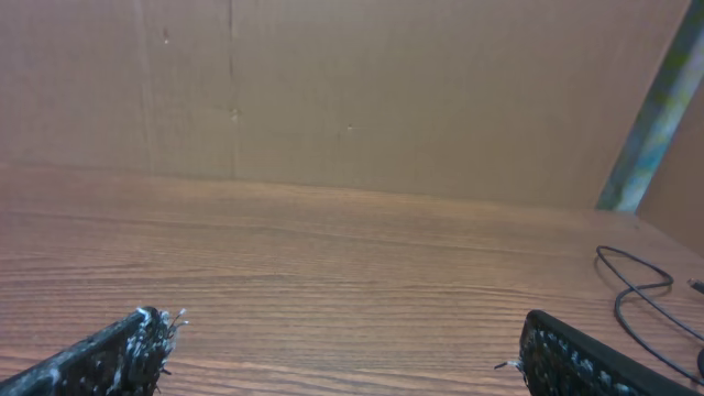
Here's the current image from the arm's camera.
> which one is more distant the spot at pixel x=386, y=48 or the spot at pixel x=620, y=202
The spot at pixel x=620, y=202
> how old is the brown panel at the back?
can't tell from the photo
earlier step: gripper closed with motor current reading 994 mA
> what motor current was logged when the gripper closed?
The logged motor current was 994 mA.
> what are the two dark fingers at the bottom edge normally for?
gripping and holding objects
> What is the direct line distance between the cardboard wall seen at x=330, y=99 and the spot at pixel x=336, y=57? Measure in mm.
65 mm
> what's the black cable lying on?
The black cable is lying on the wood-grain surface.
